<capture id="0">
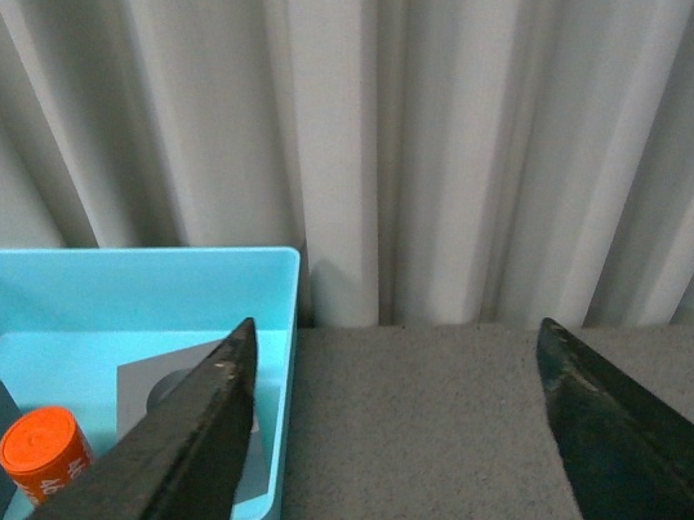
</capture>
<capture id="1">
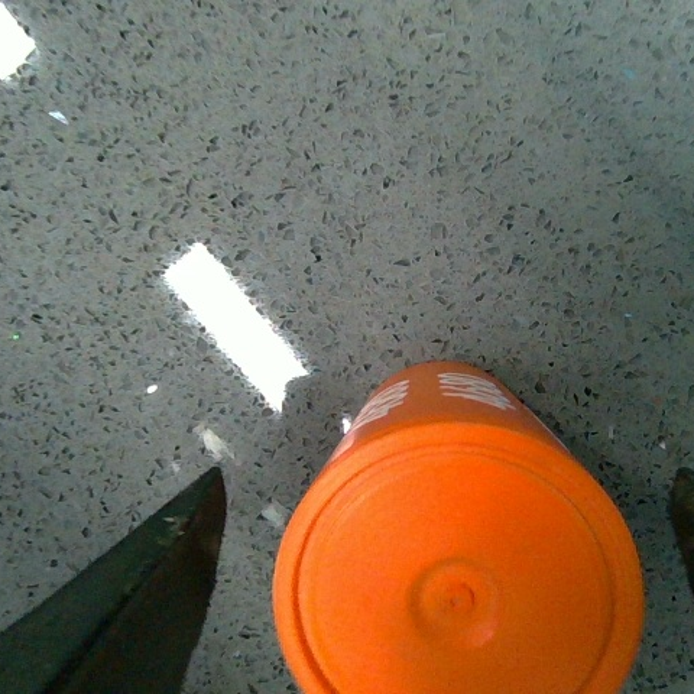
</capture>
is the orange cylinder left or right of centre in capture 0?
Left
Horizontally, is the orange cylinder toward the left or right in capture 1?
Right
